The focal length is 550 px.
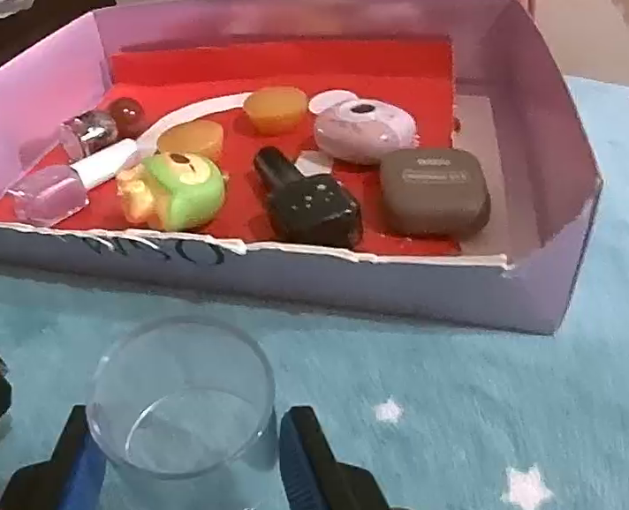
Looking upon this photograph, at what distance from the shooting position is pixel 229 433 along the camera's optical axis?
0.118m

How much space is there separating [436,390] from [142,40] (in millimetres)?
333

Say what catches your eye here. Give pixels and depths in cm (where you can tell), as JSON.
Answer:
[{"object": "box", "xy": [552, 289], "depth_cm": 17.4}, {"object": "clear plastic cup", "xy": [181, 432]}]

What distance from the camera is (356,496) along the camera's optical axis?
87 millimetres

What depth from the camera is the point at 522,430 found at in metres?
0.163

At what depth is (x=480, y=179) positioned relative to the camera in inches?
9.11

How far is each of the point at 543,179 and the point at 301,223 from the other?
11.5cm

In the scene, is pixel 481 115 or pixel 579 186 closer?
pixel 579 186

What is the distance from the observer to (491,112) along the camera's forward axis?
32.4cm

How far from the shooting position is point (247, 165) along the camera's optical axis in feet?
0.953

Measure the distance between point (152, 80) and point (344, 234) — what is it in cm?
24.3

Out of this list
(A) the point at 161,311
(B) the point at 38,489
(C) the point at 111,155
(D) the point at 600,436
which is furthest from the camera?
(C) the point at 111,155

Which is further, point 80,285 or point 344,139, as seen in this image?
point 344,139

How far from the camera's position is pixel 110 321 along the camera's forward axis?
21.0cm

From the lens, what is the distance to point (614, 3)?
1024mm

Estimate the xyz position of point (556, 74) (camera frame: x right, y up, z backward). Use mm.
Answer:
(109, 77, -211)

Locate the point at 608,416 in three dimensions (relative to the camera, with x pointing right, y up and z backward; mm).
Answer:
(105, -52, -163)

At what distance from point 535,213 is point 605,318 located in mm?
66
